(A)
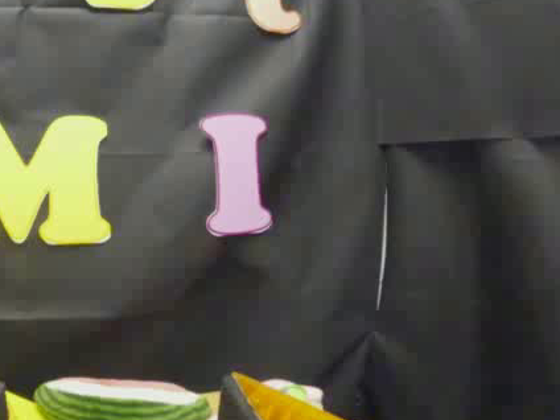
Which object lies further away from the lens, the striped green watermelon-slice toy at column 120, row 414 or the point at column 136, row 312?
The point at column 136, row 312.
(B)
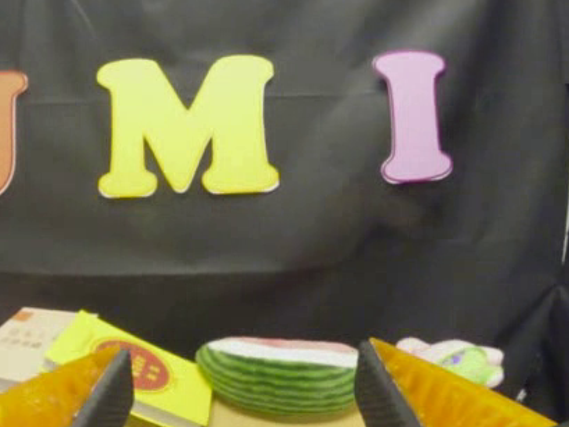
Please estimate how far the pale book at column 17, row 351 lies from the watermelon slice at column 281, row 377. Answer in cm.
Roughly 43 cm.
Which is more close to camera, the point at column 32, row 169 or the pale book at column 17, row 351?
The pale book at column 17, row 351.
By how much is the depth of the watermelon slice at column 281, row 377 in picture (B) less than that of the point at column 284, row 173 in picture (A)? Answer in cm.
39 cm.
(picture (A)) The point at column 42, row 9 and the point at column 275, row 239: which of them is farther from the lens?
The point at column 275, row 239.
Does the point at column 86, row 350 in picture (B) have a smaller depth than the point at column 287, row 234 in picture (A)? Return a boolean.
True
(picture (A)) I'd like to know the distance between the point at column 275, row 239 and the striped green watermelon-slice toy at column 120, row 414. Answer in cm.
Roughly 58 cm.
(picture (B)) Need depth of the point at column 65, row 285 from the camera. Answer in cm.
Roughly 83 cm.
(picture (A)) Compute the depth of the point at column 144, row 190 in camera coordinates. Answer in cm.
Roughly 85 cm.
